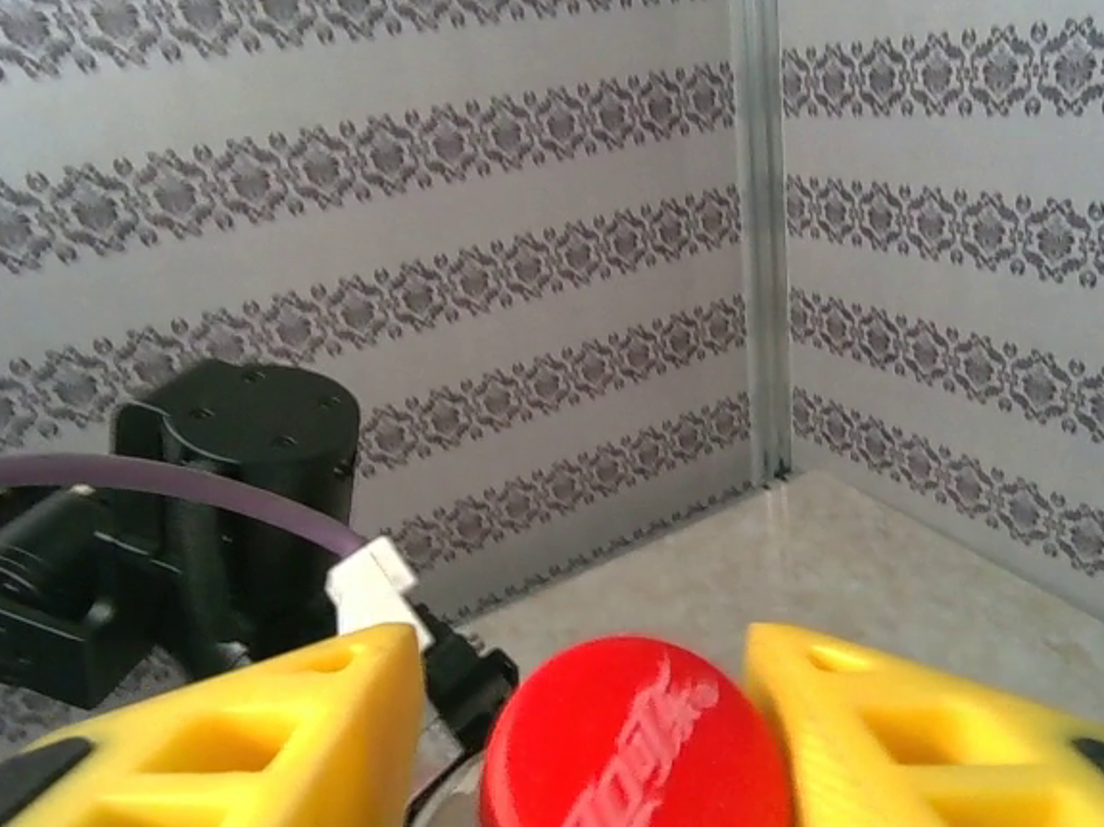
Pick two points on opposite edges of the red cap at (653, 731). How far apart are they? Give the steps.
Physical span: about 2.8 cm
Edge pixels: (492, 731), (774, 731)
Span in pixels = 774 - 492 = 282 px
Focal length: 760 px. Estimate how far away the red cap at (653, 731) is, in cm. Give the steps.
Distance from the camera = focal length * physical span / span in pixels = 760 * 2.8 / 282 = 7.5 cm
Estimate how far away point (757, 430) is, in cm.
100.9
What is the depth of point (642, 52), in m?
0.78
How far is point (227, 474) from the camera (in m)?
0.21
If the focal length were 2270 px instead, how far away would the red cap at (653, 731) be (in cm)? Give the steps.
Distance from the camera = focal length * physical span / span in pixels = 2270 * 2.8 / 282 = 22.5 cm
